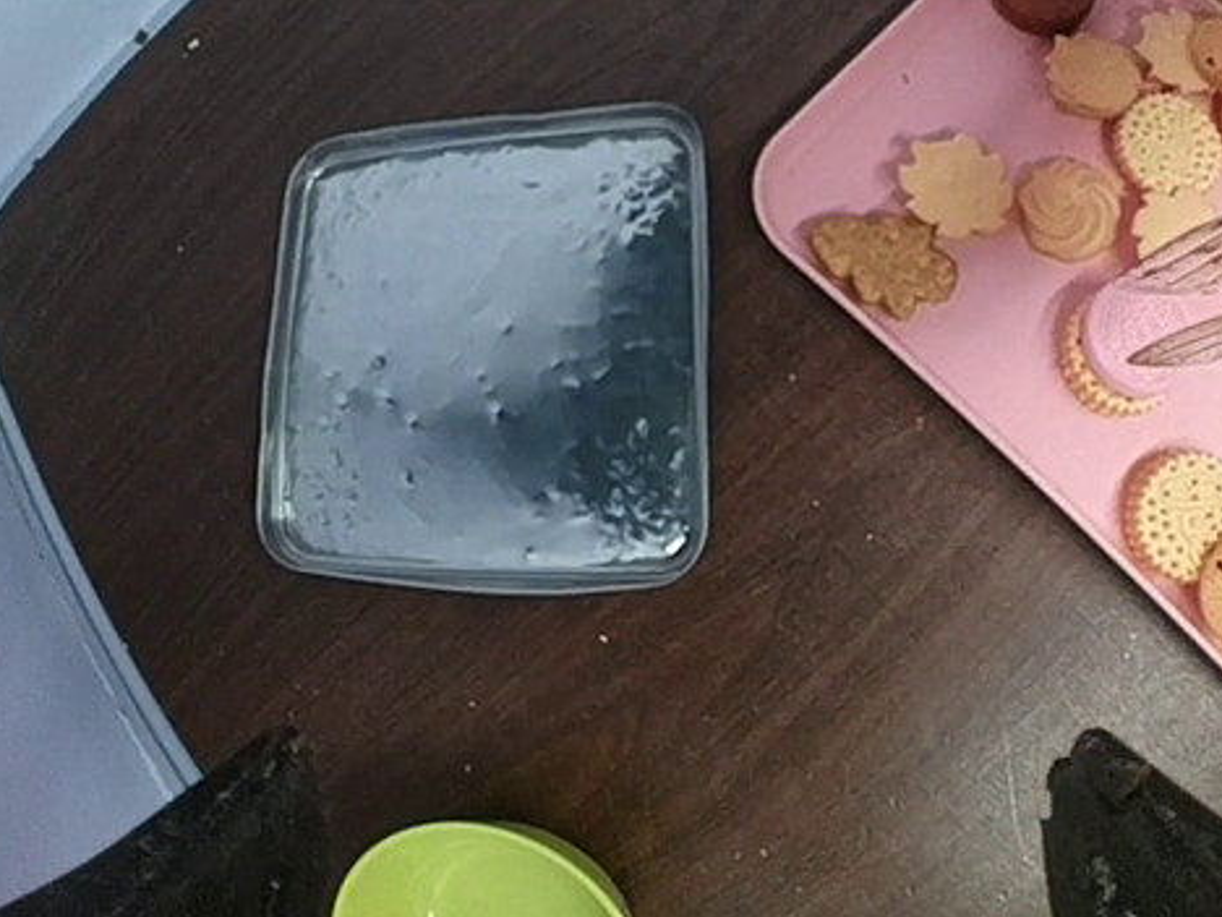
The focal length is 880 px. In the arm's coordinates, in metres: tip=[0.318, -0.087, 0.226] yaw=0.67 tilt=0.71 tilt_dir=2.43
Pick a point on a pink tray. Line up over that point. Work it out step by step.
Pink tray: pixel (949, 69)
Going straight down, the gripper lands at: (781, 645)
Offset right in the picture ≈ 0.075 m
Offset up in the picture ≈ 0.221 m
Picture right, in the arm's axes = (cos(yaw), sin(yaw)) = (cos(0.67), sin(0.67)) = (0.784, 0.621)
Picture up, in the arm's axes = (-sin(yaw), cos(yaw)) = (-0.621, 0.784)
Move = offset right · picture right + offset up · picture up = 0.075 · (0.784, 0.621) + 0.221 · (-0.621, 0.784) = (-0.078, 0.220) m
New position = tip + move = (0.318, -0.087) + (-0.078, 0.220) = (0.240, 0.133) m
Distance to move = √((-0.078)² + 0.220²) = 0.233 m
Lined up already (within 0.02 m)? 0.233 ≥ 0.02, so no
